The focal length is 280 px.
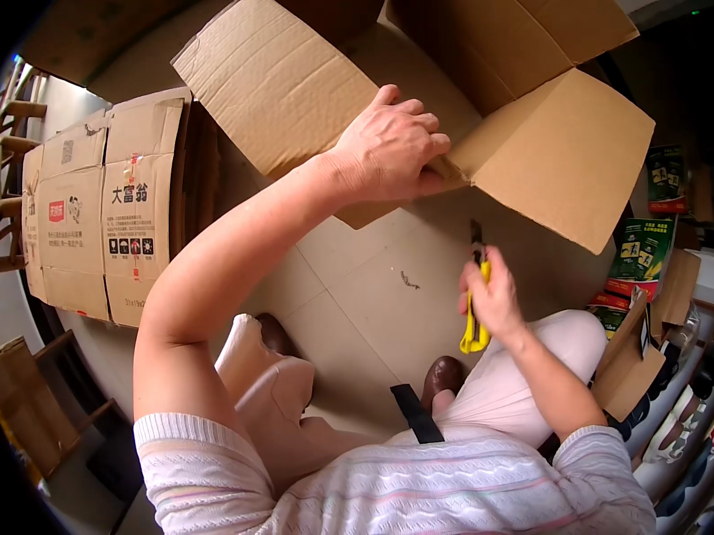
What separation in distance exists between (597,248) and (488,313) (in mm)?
147

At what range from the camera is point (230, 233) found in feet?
0.630

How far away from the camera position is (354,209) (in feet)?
1.098

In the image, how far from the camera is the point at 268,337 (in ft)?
1.800

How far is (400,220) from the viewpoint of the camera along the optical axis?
564mm

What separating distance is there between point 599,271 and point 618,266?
0.283 ft

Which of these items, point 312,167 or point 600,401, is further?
point 600,401

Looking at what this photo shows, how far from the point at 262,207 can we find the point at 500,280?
0.852ft

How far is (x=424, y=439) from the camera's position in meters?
0.307

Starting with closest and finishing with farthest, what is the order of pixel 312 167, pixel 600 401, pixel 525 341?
pixel 312 167 < pixel 525 341 < pixel 600 401

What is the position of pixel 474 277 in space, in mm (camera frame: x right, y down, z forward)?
(138, 12, 304)

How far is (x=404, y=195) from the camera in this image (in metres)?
0.230

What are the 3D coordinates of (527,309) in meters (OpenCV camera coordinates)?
(0.450, 0.118, 0.628)

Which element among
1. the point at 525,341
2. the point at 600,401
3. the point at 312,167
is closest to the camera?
the point at 312,167

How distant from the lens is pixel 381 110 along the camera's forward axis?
21.3cm

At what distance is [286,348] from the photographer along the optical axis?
56.9cm

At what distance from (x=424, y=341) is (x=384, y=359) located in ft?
0.338

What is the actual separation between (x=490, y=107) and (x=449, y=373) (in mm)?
603

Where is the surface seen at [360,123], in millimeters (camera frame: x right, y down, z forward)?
(0, -128, 221)

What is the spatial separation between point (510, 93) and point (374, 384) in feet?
2.284

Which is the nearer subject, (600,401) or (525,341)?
(525,341)

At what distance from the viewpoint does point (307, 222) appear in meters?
0.205
